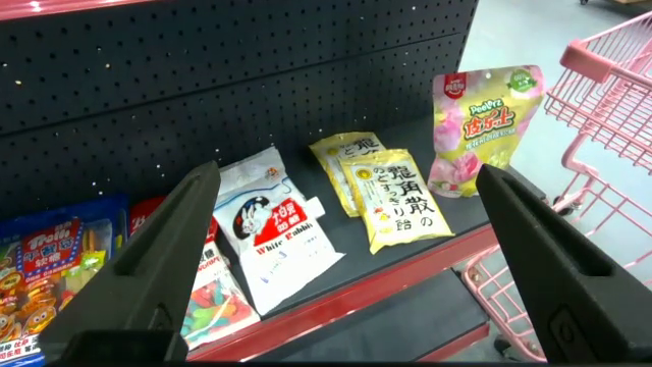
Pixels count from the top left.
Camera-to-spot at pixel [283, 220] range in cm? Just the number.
48.0

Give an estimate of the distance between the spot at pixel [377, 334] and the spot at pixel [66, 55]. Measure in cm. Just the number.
78.6

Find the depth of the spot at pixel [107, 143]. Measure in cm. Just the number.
48.4

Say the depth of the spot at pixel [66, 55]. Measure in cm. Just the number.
39.7

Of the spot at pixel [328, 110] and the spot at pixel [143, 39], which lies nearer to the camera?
spot at pixel [143, 39]

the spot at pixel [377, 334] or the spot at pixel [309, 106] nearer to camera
spot at pixel [309, 106]

